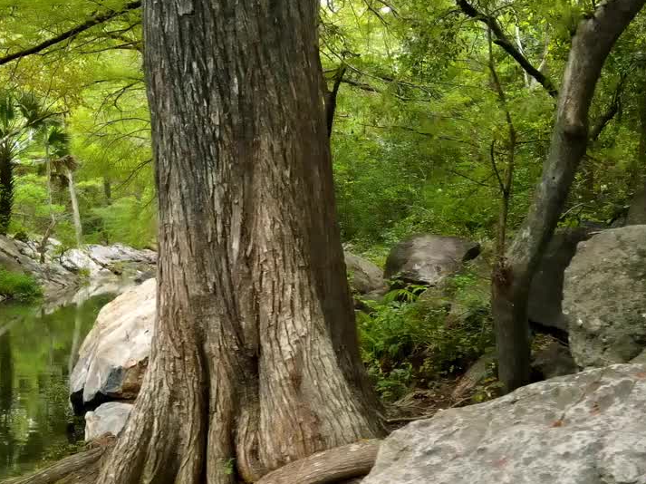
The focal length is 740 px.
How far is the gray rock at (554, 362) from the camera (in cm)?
453.1
